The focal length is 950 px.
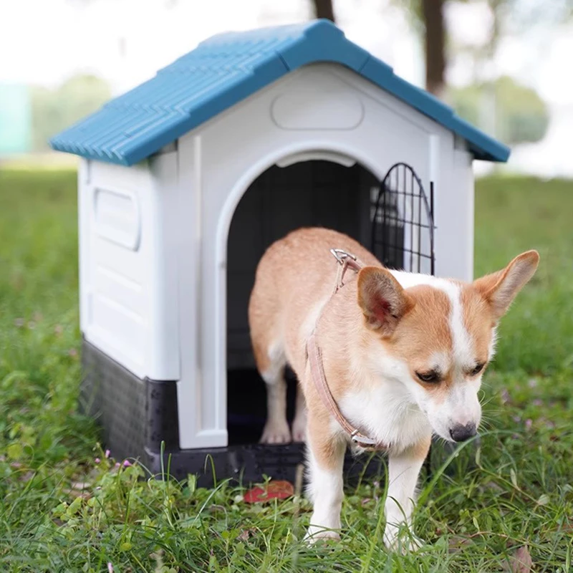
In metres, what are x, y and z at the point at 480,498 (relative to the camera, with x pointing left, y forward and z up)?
(-0.78, 3.82, -0.85)

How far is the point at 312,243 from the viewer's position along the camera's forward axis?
14.3ft

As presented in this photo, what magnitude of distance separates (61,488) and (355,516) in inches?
46.3

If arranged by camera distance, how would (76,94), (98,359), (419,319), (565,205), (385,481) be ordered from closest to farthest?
(419,319)
(385,481)
(98,359)
(565,205)
(76,94)

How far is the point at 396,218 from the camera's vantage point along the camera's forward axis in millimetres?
4535

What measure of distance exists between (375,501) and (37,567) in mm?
1382

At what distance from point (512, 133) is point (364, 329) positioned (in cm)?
2786

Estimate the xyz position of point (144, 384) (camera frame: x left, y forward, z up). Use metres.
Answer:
(0.62, 4.16, -0.43)

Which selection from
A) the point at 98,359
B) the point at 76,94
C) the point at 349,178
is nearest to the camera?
the point at 98,359

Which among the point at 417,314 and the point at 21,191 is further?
the point at 21,191

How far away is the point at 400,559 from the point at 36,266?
20.2ft

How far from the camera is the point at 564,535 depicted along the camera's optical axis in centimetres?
339

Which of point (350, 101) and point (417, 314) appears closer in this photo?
point (417, 314)

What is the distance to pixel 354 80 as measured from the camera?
4219 mm

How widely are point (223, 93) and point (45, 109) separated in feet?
74.9

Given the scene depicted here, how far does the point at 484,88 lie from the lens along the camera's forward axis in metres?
28.4

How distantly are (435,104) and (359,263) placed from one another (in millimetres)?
951

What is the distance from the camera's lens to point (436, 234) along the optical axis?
4.31m

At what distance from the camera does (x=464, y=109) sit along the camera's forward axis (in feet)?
95.0

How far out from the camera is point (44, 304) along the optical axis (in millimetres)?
7184

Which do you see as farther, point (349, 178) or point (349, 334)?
point (349, 178)

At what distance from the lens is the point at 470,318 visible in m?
3.04

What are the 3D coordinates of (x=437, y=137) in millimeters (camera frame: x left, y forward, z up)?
(-684, 4320, 674)
